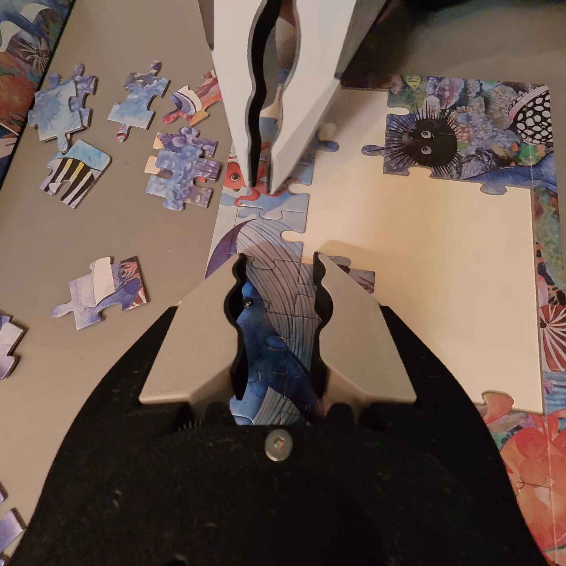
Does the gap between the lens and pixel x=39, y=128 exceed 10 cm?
yes
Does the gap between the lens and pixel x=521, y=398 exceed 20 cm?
no
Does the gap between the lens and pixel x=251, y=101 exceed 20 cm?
no
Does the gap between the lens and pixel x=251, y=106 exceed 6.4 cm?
yes
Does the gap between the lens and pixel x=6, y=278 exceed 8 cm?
yes
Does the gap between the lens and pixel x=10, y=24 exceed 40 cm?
no
